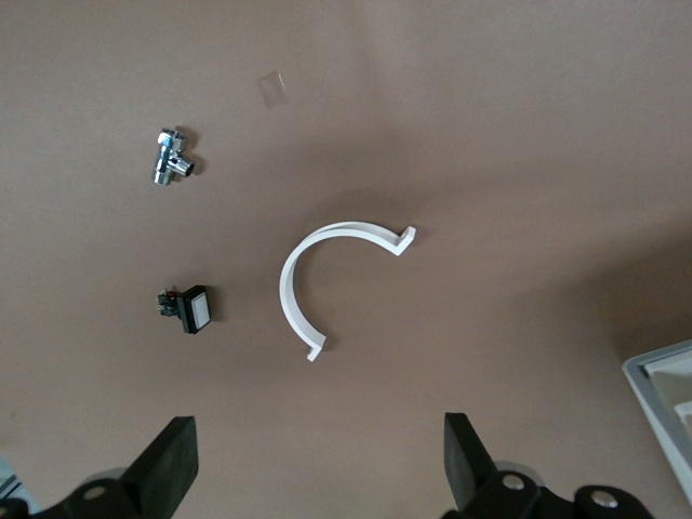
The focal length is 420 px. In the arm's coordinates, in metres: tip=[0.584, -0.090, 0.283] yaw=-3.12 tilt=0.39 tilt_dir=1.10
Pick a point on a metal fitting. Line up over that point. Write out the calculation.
Metal fitting: pixel (171, 158)
Where the gripper would land: (392, 206)
Offset right in the image ≈ -0.227 m
Offset up in the image ≈ 0.048 m
Image right, in the arm's axes = (cos(yaw), sin(yaw)) = (cos(-3.12), sin(-3.12)) = (-1.000, -0.022)
Image up, in the arm's axes = (-sin(yaw), cos(yaw)) = (0.022, -1.000)
Move = offset right * image right + offset up * image up = -0.227 * (-1.000, -0.022) + 0.048 * (0.022, -1.000) = (0.228, -0.043) m
New position = tip + move = (0.584, -0.090) + (0.228, -0.043) = (0.812, -0.133) m
Distance to move = sqrt(0.228^2 + (-0.043)^2) = 0.232 m
Lined up already (within 0.02 m)? 0.232 >= 0.02, so no
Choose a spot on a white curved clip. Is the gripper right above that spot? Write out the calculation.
White curved clip: pixel (288, 283)
Where the gripper would land: (392, 206)
Offset right in the image ≈ -0.114 m
Offset up in the image ≈ -0.090 m
Image right, in the arm's axes = (cos(yaw), sin(yaw)) = (cos(-3.12), sin(-3.12)) = (-1.000, -0.022)
Image up, in the arm's axes = (-sin(yaw), cos(yaw)) = (0.022, -1.000)
Move = offset right * image right + offset up * image up = -0.114 * (-1.000, -0.022) + (-0.090) * (0.022, -1.000) = (0.112, 0.093) m
New position = tip + move = (0.584, -0.090) + (0.112, 0.093) = (0.696, 0.003) m
Distance to move = sqrt(0.112^2 + 0.093^2) = 0.146 m
Lined up (within 0.02 m)? 0.146 >= 0.02, so no
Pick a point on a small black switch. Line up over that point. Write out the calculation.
Small black switch: pixel (190, 307)
Where the gripper would land: (392, 206)
Offset right in the image ≈ -0.228 m
Offset up in the image ≈ -0.119 m
Image right, in the arm's axes = (cos(yaw), sin(yaw)) = (cos(-3.12), sin(-3.12)) = (-1.000, -0.022)
Image up, in the arm's axes = (-sin(yaw), cos(yaw)) = (0.022, -1.000)
Move = offset right * image right + offset up * image up = -0.228 * (-1.000, -0.022) + (-0.119) * (0.022, -1.000) = (0.225, 0.124) m
New position = tip + move = (0.584, -0.090) + (0.225, 0.124) = (0.809, 0.034) m
Distance to move = sqrt(0.225^2 + 0.124^2) = 0.257 m
Lined up already (within 0.02 m)? 0.257 >= 0.02, so no
